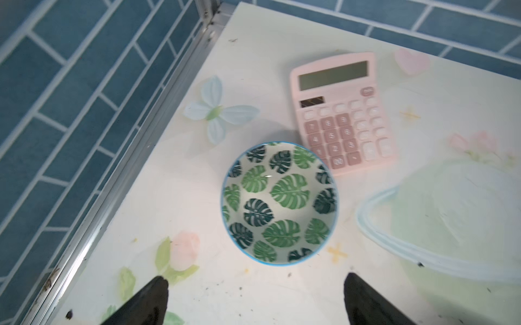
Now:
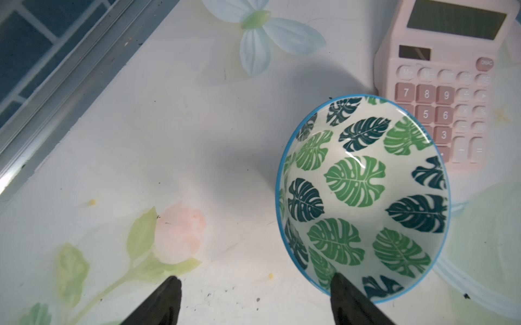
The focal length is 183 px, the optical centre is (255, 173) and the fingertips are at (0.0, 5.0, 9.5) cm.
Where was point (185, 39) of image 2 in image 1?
[176, 136]
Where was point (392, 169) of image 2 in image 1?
[308, 178]
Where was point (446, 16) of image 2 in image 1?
[325, 76]
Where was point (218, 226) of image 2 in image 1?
[207, 241]
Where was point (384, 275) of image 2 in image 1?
[304, 247]
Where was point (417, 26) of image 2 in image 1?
[307, 88]
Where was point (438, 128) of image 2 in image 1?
[345, 141]
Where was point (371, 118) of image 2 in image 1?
[279, 152]
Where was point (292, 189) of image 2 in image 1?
[247, 206]
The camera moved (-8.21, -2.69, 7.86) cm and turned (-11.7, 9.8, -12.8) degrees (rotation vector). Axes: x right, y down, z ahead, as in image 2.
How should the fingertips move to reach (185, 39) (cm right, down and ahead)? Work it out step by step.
Same point in image 1: (176, 136)
Lens distortion: small
With the camera's turn undone = (176, 136) rotated by (11.7, -9.8, 12.8) degrees = (144, 65)
Shift in x = 144 - 185 = -41 px
Pixels from centre = 144 - 255 = -111 px
Depth = (focal length × move right - pixels from centre × move ahead) / shift = (183 × (-8.21) - (-111) × 7.86) / (-41) = (-1502.43 - (-872.46)) / (-41) = -629.97 / (-41) = 15.4 cm
Right of the camera ≈ -5.8 cm
Down from the camera ≈ -10.7 cm
From the fingertips = (right, down, depth) - fingertips = (-5.8, -10.7, 15.4) - (0.0, 5.0, 9.5) = (-5.8, -15.7, 5.9) cm
If I closed now, would that point be between the fingertips? no
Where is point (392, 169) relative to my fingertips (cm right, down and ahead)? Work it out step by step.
Same point in image 1: (308, 178)
Lens distortion: small
With the camera's turn undone = (308, 178) rotated by (11.7, -9.8, 12.8) degrees = (278, 149)
Shift in x = 278 - 392 = -114 px
Pixels from centre = 278 - 255 = 23 px
Depth = (focal length × move right - pixels from centre × move ahead) / shift = (183 × (-8.21) - 23 × 7.86) / (-114) = (-1502.43 - 180.78) / (-114) = -1683.21 / (-114) = 14.8 cm
Right of the camera = (x - centre x) × depth / focal length = (392 - 255) × 14.8 / 183 = 11.1 cm
Down from the camera = (y - centre y) × depth / focal length = (169 - 173) × 14.8 / 183 = -0.3 cm
From the fingertips = (right, down, depth) - fingertips = (11.1, -0.3, 14.8) - (0.0, 5.0, 9.5) = (11.1, -5.3, 5.3) cm
If I closed now, would that point be between the fingertips? no
